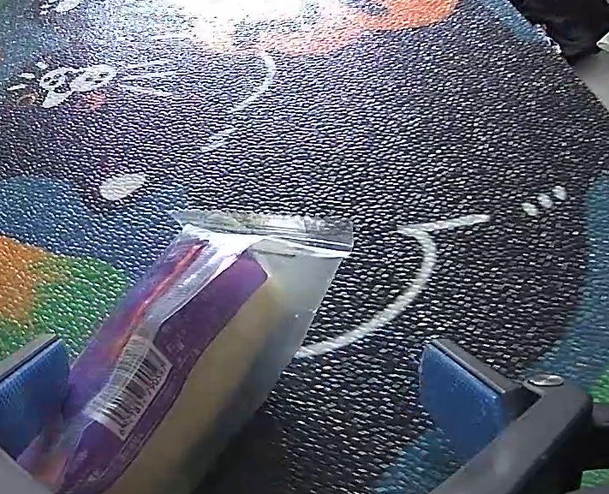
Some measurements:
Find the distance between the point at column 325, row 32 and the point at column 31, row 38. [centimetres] 15.3 centimetres
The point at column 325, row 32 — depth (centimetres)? 26.8 centimetres
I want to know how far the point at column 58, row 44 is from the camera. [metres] 0.289 metres
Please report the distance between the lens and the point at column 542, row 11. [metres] 1.425 metres
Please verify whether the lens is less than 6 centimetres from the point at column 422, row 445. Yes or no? no
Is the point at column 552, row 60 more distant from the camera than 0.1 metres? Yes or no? yes
